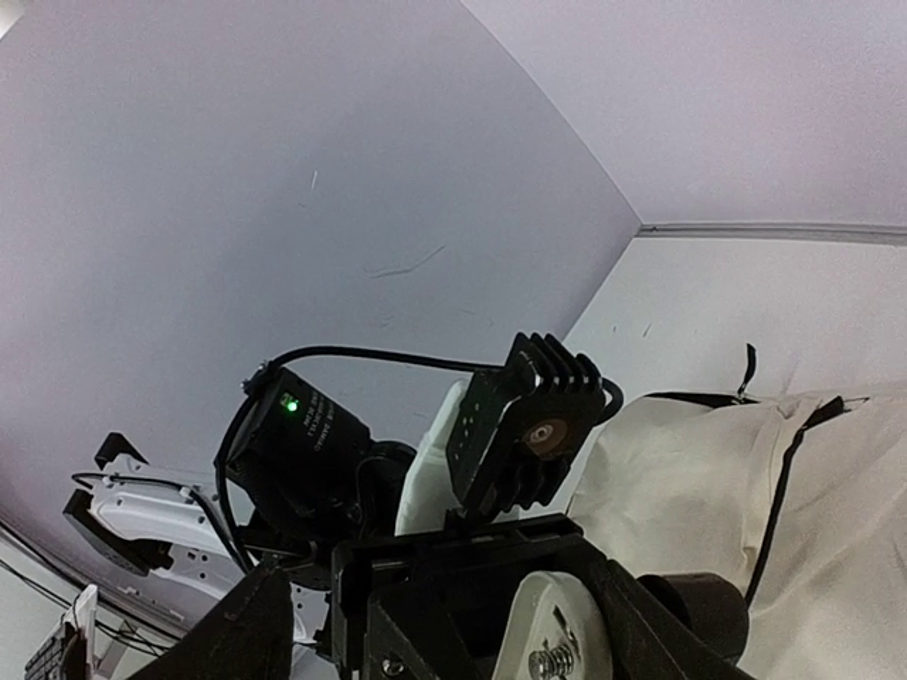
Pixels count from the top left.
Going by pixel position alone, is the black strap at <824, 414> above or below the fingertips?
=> above
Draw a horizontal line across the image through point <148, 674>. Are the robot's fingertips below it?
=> no
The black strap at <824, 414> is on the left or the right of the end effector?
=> right
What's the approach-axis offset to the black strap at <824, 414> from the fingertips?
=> approx. 140 millimetres
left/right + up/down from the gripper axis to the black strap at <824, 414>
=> 246 millimetres to the right, 66 millimetres down
